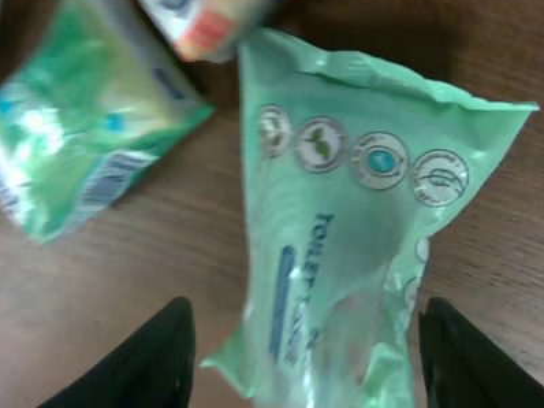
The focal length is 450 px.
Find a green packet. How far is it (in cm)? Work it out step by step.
Location: (66, 133)
Opposite edges: (27, 62), (133, 180)
Span in pixels = sqrt((133 - 27)^2 + (180 - 62)^2) = 159 px
Actual span ≈ 4.8 cm
Depth = focal length * actual span / span in pixels = 450 * 4.8 / 159 = 13.6 cm
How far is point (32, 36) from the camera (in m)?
0.164
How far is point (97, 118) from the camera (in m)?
0.126
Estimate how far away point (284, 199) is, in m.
0.113
